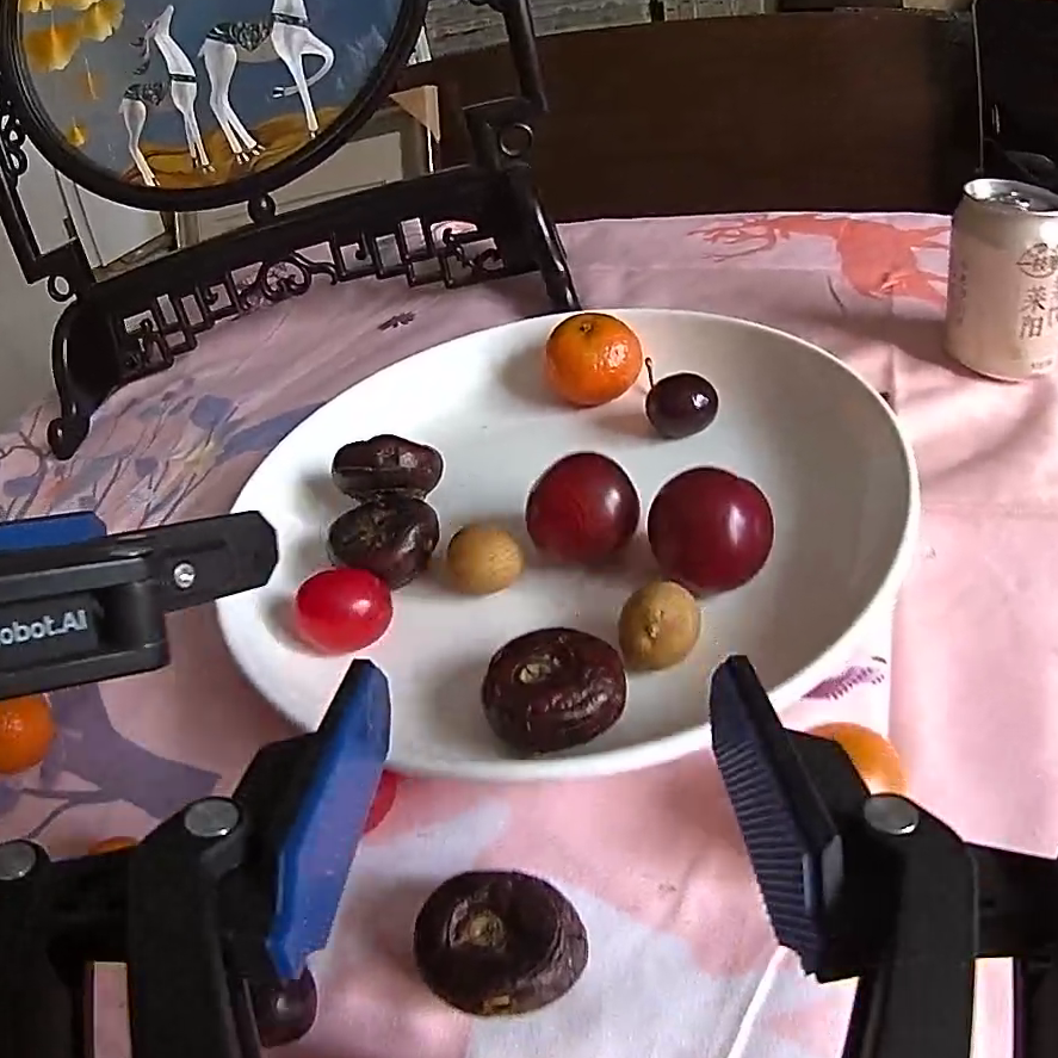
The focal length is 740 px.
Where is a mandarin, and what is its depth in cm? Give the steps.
Pixel: (592, 359)
Opposite edges: (545, 360), (645, 360)
Apparent span = 645 - 545 = 100 px
Actual span: about 4.6 cm
Depth = focal length * actual span / apparent span = 740 * 4.6 / 100 = 34.0 cm
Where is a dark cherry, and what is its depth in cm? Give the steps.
Pixel: (682, 406)
Opposite edges: (647, 415), (716, 395)
Apparent span = sqrt((716 - 647)^2 + (415 - 395)^2) = 72 px
Actual span: about 3.0 cm
Depth = focal length * actual span / apparent span = 740 * 3.0 / 72 = 30.8 cm
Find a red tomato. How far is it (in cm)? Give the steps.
Pixel: (341, 610)
Opposite edges: (343, 567), (343, 655)
Apparent span = 655 - 567 = 88 px
Actual span: about 2.9 cm
Depth = focal length * actual span / apparent span = 740 * 2.9 / 88 = 24.4 cm
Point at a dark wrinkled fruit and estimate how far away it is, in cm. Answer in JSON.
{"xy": [501, 941], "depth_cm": 14.7}
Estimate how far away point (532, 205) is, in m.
0.44
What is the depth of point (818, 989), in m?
0.14
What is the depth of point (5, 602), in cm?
9.2
